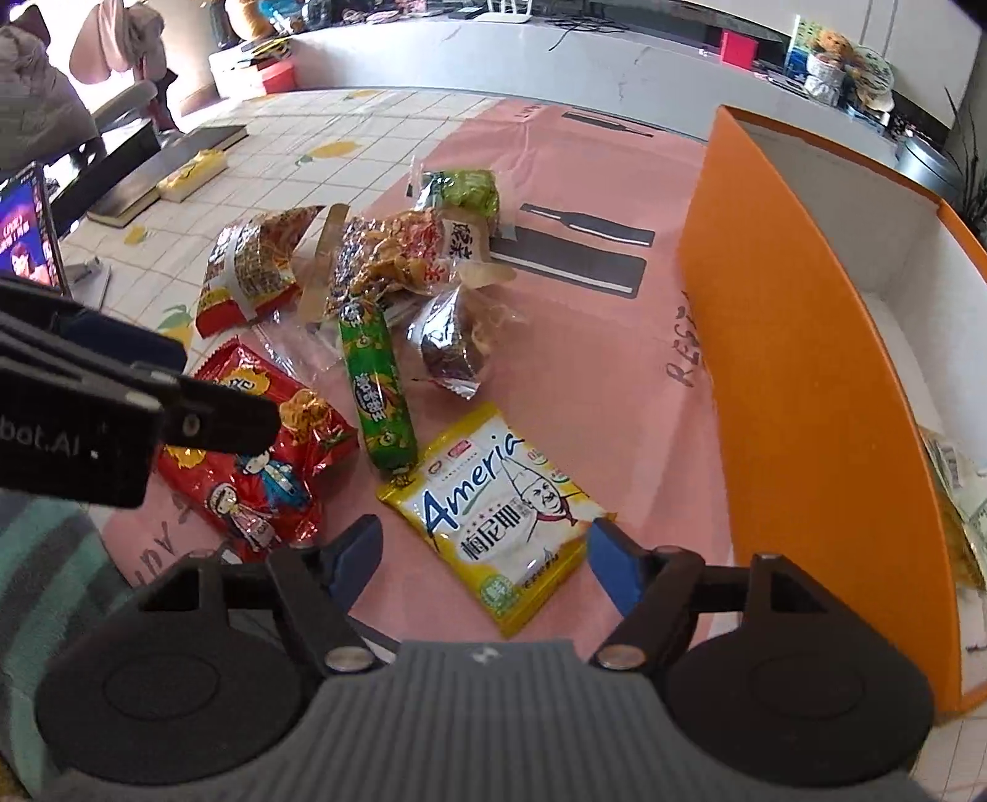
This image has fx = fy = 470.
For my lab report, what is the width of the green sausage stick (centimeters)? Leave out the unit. 2.2
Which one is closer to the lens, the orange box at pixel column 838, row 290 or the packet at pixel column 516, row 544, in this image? orange box
